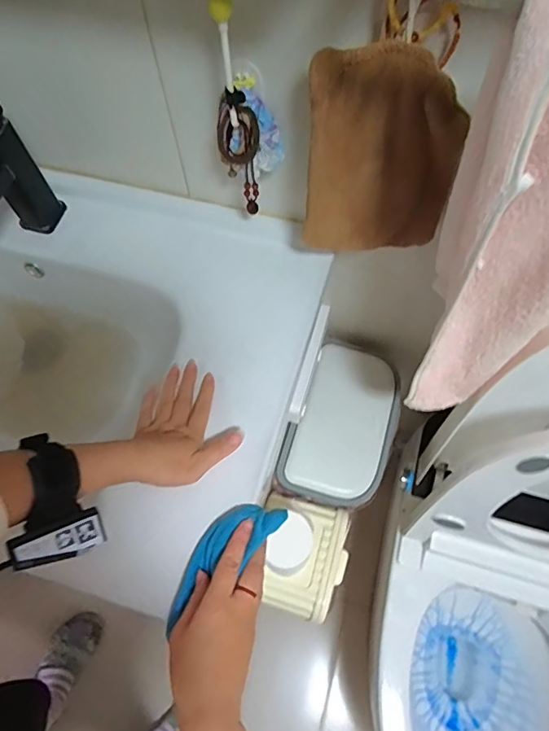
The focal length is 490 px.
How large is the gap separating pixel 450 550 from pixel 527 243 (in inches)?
23.45

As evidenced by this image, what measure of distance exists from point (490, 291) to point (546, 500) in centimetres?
54.4

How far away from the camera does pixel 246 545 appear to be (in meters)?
0.46

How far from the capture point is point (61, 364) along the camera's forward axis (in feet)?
2.23

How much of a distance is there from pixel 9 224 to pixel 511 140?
613mm

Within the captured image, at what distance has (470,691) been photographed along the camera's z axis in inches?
36.40

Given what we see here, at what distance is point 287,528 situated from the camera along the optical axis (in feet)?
1.98

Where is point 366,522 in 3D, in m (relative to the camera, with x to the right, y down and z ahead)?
(0.224, 0.383, 1.189)

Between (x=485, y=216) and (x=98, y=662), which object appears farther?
(x=98, y=662)

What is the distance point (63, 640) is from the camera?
1.07 meters

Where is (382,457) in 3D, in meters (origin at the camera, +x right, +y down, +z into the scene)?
(0.166, 0.141, 0.748)

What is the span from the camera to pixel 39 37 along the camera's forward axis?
1.776ft

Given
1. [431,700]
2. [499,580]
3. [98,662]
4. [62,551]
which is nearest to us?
[62,551]

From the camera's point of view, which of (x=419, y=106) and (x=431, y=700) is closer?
(x=419, y=106)

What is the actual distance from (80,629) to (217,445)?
2.862 ft

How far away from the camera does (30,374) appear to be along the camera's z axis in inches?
26.60

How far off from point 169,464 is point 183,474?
21 mm

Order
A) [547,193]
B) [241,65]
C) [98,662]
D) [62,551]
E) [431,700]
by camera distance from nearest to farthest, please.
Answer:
[547,193]
[62,551]
[241,65]
[431,700]
[98,662]

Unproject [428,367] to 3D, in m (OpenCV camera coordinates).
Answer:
(0.159, 0.002, 0.504)

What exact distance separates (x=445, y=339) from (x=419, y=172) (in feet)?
0.53

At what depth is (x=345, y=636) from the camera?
3.762ft

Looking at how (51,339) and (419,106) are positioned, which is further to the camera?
(51,339)

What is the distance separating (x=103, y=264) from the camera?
0.67 meters
